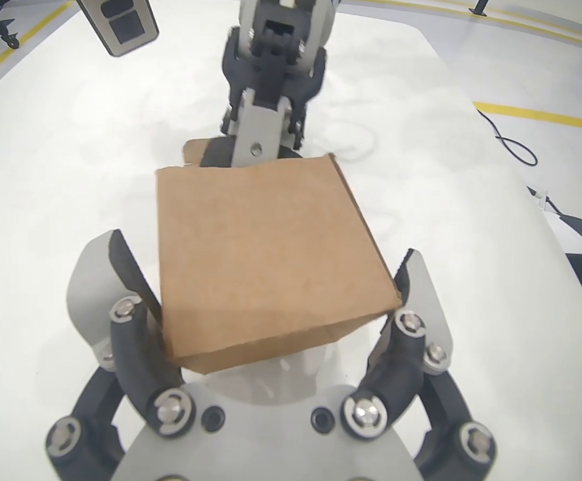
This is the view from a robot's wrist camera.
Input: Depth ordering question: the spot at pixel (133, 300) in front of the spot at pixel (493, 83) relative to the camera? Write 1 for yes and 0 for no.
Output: 1
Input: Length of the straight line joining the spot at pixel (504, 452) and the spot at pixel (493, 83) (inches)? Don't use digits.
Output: Eighty-nine inches
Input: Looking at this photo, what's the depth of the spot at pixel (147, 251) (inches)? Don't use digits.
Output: Seven inches
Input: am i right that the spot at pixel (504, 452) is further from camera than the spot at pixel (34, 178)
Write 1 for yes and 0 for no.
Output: 0
